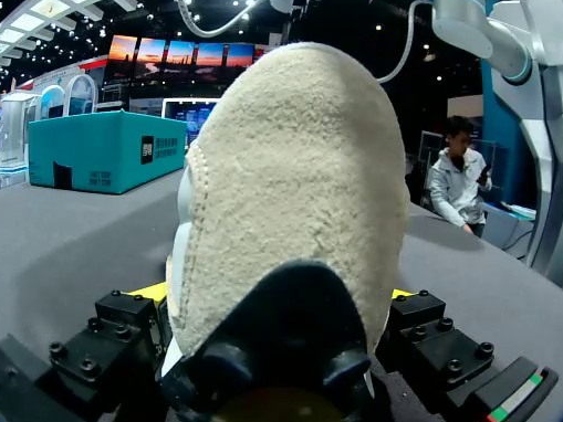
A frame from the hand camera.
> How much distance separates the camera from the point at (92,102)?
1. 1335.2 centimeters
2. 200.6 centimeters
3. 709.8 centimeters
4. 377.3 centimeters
4. 377.3 centimeters
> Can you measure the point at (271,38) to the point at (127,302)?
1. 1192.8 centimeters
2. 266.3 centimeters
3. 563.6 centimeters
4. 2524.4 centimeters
3. 563.6 centimeters
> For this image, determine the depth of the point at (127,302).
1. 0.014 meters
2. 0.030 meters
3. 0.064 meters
3. 0.064 meters
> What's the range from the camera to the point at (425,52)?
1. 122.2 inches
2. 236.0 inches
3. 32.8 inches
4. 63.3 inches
1. 122.2 inches
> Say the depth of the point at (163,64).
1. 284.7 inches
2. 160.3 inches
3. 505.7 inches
2. 160.3 inches
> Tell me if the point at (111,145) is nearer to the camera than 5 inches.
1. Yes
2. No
2. No
